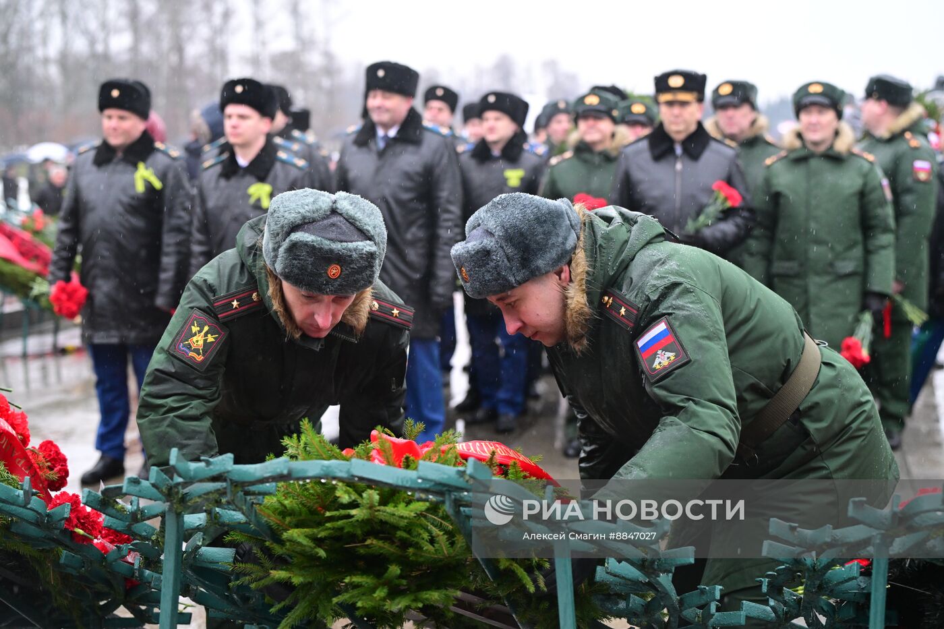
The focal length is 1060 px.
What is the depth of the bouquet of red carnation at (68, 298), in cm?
642.2
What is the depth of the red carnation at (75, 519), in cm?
255.1
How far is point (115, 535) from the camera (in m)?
2.660
